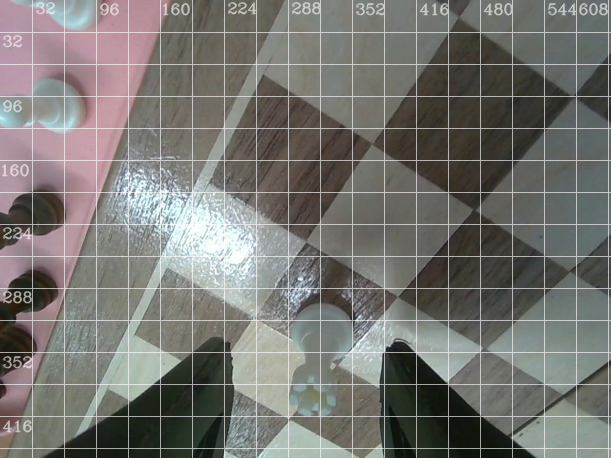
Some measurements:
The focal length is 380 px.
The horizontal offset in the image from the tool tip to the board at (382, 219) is 18 mm to the right.
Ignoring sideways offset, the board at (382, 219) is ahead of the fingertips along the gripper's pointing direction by 15 mm.
